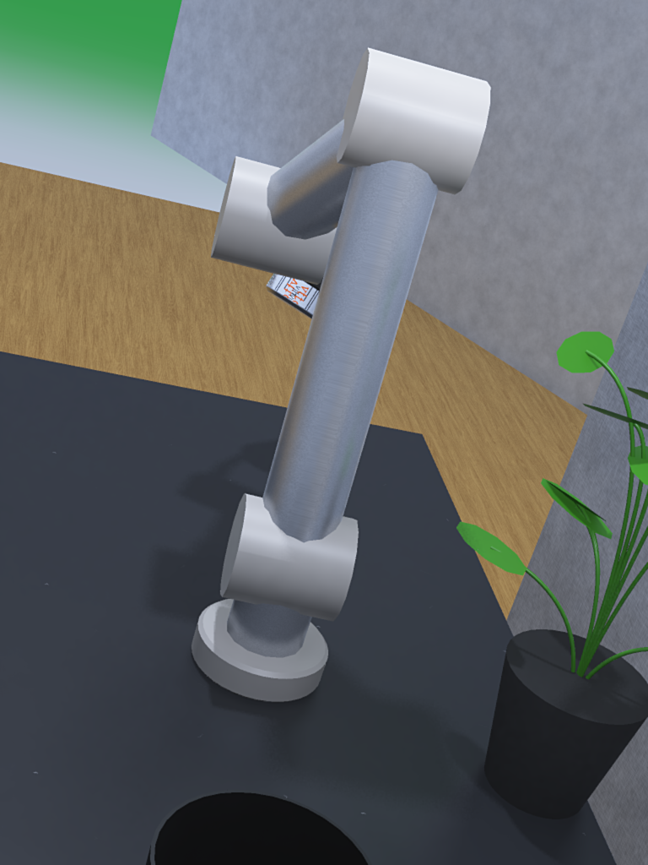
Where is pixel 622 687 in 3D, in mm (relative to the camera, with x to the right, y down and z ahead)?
(276, 235, 1304)

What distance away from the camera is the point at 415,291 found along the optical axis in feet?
16.547

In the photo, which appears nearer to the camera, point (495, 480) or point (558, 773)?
point (558, 773)

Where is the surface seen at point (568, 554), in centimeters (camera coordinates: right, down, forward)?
(35.6, 17.8, 205.5)

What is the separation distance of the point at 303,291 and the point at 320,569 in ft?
1.576

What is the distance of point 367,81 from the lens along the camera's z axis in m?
1.188

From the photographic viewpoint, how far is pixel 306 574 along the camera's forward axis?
4.291 ft

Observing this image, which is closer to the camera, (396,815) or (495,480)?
(396,815)

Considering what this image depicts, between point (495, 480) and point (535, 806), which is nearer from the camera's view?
point (535, 806)

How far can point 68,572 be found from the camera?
4.779ft

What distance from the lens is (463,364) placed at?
4.630 metres

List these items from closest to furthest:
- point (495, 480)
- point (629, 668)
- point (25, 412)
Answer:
point (629, 668)
point (25, 412)
point (495, 480)

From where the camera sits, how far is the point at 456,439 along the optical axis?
13.276 ft

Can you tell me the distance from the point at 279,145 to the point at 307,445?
4.383 meters

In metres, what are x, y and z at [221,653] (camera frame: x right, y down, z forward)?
(-0.098, 0.210, 1.342)

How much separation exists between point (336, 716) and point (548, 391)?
3.369m

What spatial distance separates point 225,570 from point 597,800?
74.0cm

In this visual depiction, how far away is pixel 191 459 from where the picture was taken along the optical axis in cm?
176.3

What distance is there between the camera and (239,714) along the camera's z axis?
1321 millimetres

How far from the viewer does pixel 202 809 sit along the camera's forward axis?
1064 millimetres

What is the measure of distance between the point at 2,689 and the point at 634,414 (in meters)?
1.016

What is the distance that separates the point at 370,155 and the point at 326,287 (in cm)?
12.6

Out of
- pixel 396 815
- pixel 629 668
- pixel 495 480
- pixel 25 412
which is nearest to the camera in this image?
pixel 396 815
